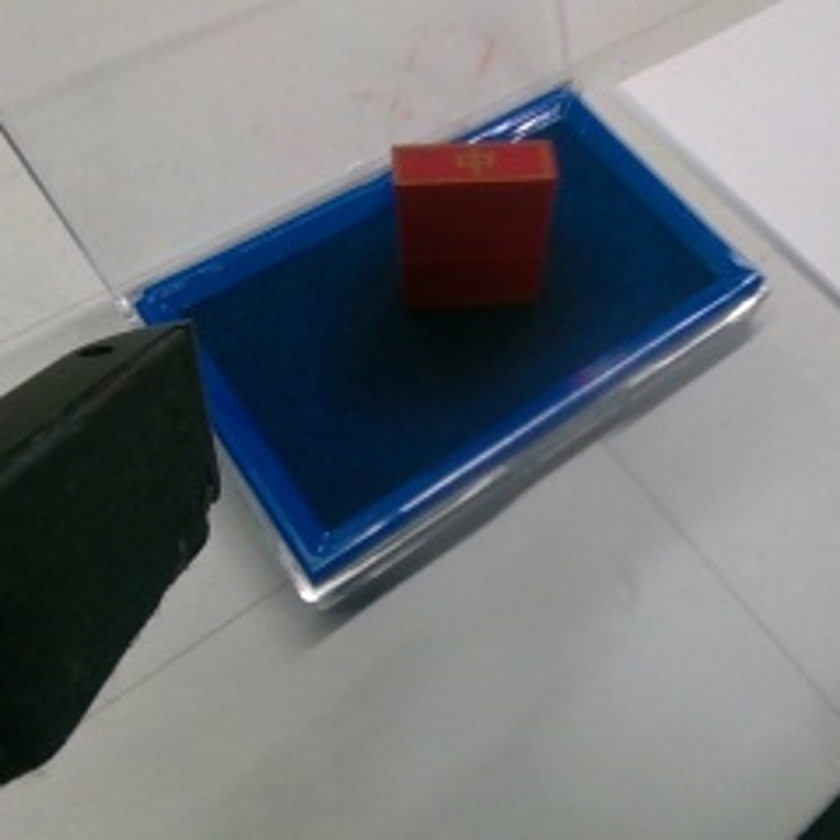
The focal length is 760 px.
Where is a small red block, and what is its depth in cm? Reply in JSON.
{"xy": [474, 222], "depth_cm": 16.3}
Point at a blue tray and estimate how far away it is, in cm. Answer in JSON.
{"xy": [320, 421], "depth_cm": 16.9}
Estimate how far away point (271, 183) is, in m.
0.21
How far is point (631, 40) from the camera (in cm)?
25.5
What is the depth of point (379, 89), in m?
0.23
